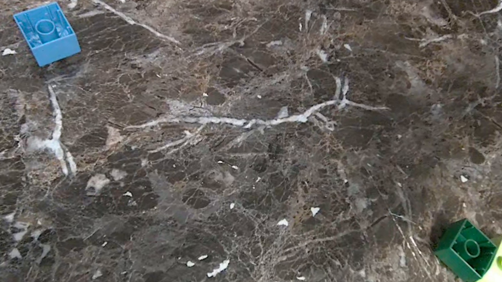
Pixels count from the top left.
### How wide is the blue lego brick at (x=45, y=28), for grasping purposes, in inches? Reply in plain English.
The breadth of the blue lego brick at (x=45, y=28) is about 1.2 inches.

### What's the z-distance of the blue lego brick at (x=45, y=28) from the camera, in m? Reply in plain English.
Along the camera's viewing axis, the blue lego brick at (x=45, y=28) is 0.271 meters out.

